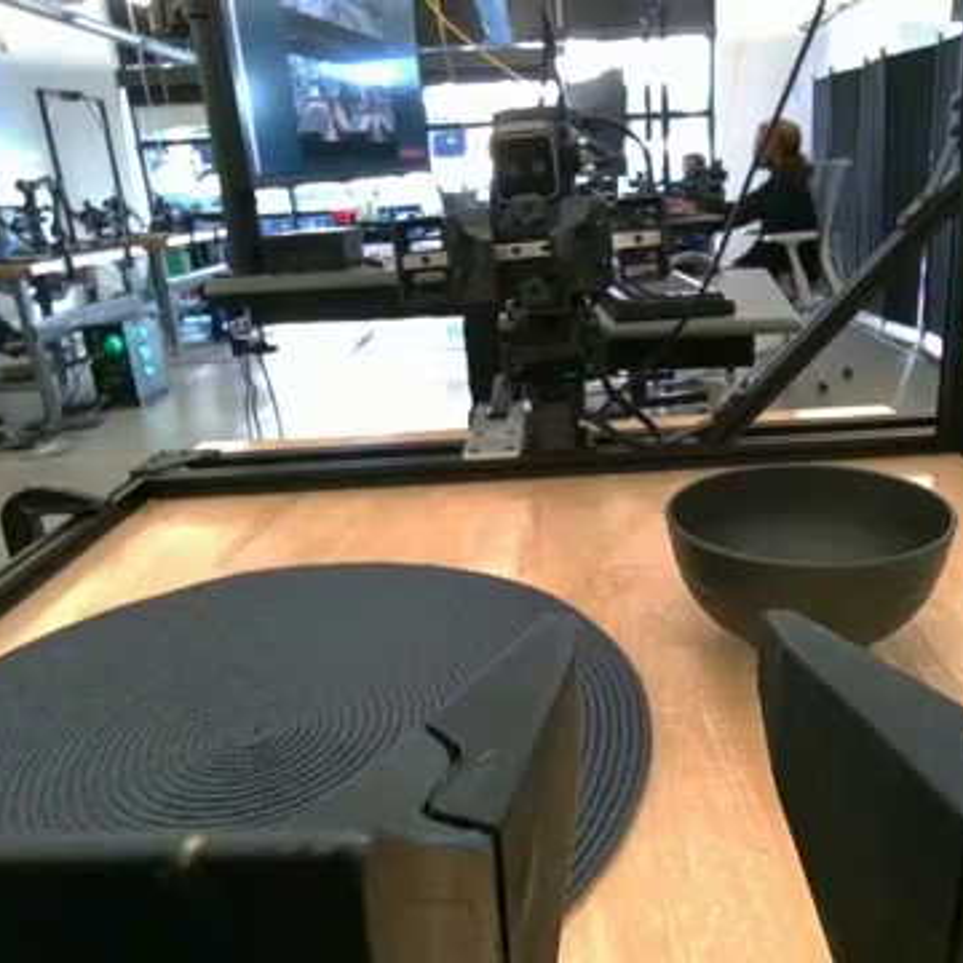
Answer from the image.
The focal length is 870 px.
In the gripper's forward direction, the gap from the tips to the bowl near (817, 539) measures 371 millimeters.
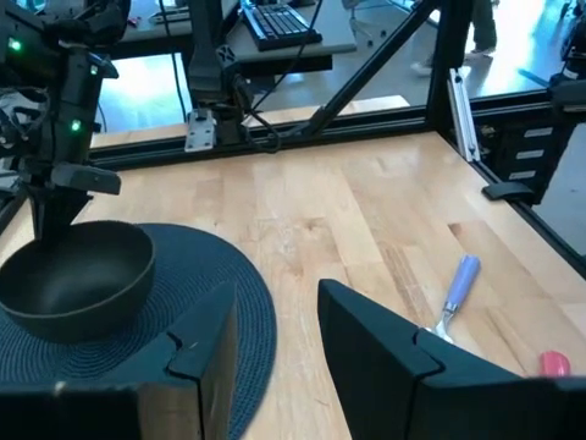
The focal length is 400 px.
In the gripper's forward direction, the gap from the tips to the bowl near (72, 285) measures 283 millimeters.
